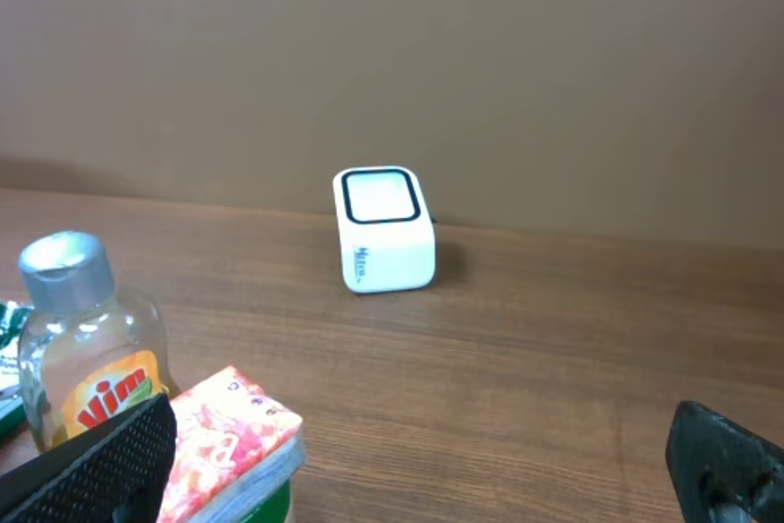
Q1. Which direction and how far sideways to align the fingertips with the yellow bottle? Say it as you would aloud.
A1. Left by fourteen centimetres.

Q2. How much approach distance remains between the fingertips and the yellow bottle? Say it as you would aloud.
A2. Ten centimetres.

